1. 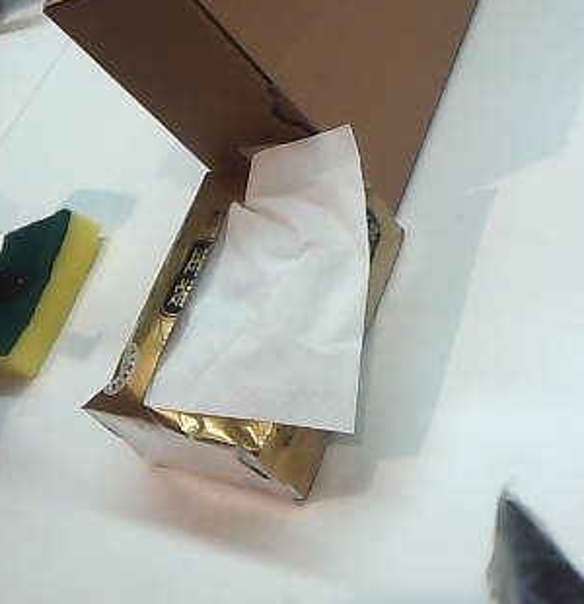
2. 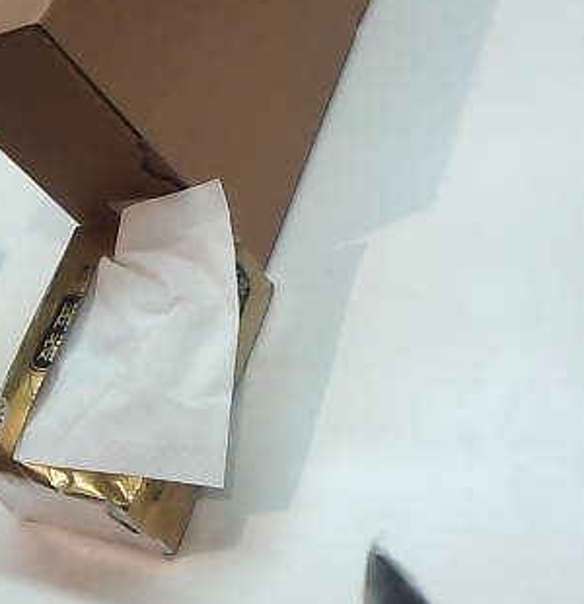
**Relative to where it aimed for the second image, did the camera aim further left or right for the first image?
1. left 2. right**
1. left

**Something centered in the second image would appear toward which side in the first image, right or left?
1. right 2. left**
1. right

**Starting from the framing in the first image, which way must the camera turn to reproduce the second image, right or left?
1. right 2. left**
1. right

